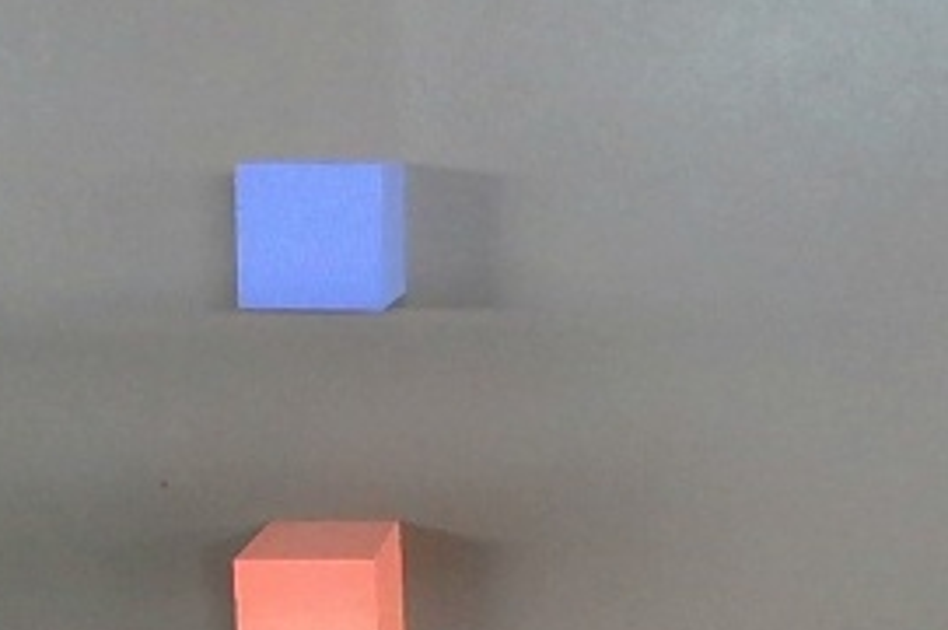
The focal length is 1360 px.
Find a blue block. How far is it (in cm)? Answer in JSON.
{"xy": [320, 222], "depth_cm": 55.1}
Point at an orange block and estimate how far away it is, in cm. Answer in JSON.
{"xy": [320, 582], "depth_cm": 57.7}
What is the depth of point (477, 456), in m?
0.628
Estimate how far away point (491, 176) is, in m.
0.609
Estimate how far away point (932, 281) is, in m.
0.604
